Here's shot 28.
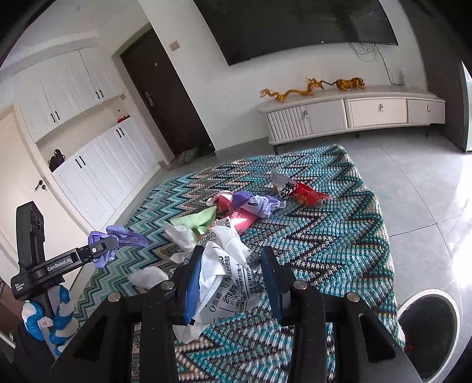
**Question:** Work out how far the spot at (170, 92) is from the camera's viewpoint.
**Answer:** 196.0 cm

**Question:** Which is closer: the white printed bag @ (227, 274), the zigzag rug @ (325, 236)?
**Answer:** the white printed bag

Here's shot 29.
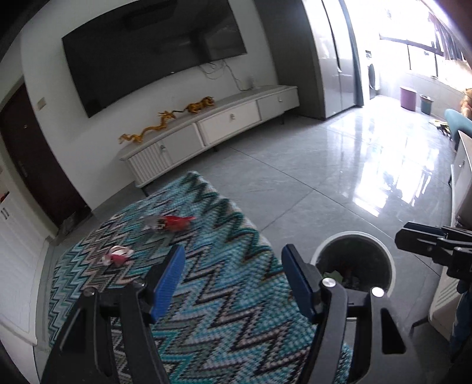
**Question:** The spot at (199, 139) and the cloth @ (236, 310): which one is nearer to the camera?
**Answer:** the cloth @ (236, 310)

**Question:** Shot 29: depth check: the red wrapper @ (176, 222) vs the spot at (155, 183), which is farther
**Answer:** the spot at (155, 183)

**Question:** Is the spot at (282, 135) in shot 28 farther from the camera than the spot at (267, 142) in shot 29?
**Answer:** no

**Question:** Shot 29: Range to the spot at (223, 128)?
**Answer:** 146.3 cm

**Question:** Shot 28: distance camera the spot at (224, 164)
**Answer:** 46.3 cm

